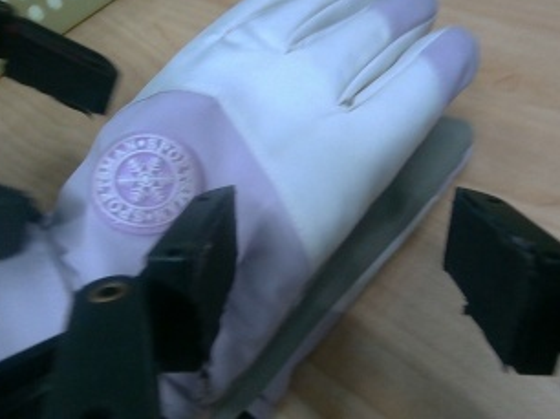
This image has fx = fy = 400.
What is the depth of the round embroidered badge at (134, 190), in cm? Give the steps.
Actual size ≈ 2.7 cm
Opposite edges: (107, 218), (179, 145)
Apparent size = √((179 - 107)² + (218 - 145)²) = 103 px
Depth = focal length · actual size / apparent size = 400 · 2.7 / 103 = 10.5 cm
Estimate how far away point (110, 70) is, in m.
0.161
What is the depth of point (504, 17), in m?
0.238
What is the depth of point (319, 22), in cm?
13.7
